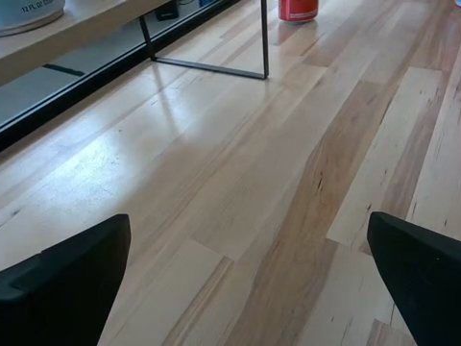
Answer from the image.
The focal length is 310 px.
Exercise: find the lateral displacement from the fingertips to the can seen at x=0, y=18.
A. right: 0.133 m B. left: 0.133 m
B. left: 0.133 m
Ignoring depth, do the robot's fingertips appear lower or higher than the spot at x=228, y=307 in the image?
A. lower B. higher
B. higher
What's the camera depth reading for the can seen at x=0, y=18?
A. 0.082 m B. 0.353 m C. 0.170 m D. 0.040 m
C. 0.170 m
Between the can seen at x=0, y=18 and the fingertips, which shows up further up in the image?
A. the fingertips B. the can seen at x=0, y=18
B. the can seen at x=0, y=18
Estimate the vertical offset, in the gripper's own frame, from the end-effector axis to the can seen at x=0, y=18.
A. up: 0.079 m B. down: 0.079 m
A. up: 0.079 m
